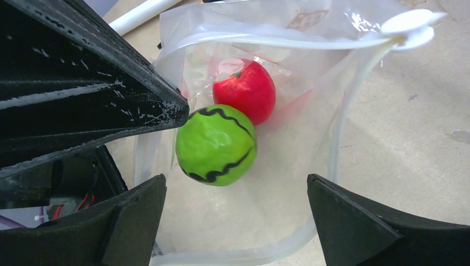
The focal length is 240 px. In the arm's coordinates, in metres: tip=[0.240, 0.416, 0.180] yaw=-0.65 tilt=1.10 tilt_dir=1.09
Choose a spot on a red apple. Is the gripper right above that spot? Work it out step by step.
Red apple: pixel (245, 91)
Where the gripper would land: (278, 189)
Gap right in the image ≈ -0.013 m
Gap up in the image ≈ 0.092 m
Image right, in the arm's axes = (cos(yaw), sin(yaw)) = (cos(-0.65), sin(-0.65)) = (0.796, -0.605)
Image up, in the arm's axes = (-sin(yaw), cos(yaw)) = (0.605, 0.796)
Move = gap right * image right + gap up * image up = -0.013 * (0.796, -0.605) + 0.092 * (0.605, 0.796) = (0.045, 0.081) m
New position = tip + move = (0.240, 0.416) + (0.045, 0.081) = (0.285, 0.497) m
Distance to move = sqrt(0.045^2 + 0.081^2) = 0.093 m
Lined up (within 0.02 m)? 0.093 >= 0.02, so no
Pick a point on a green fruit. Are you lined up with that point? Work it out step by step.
Green fruit: pixel (216, 138)
Where the gripper would land: (278, 189)
Gap right in the image ≈ -0.027 m
Gap up in the image ≈ 0.036 m
Image right, in the arm's axes = (cos(yaw), sin(yaw)) = (cos(-0.65), sin(-0.65)) = (0.796, -0.605)
Image up, in the arm's axes = (-sin(yaw), cos(yaw)) = (0.605, 0.796)
Move = gap right * image right + gap up * image up = -0.027 * (0.796, -0.605) + 0.036 * (0.605, 0.796) = (0.000, 0.045) m
New position = tip + move = (0.240, 0.416) + (0.000, 0.045) = (0.240, 0.461) m
Distance to move = sqrt(0.000^2 + 0.045^2) = 0.045 m
Lined up (within 0.02 m)? 0.045 >= 0.02, so no
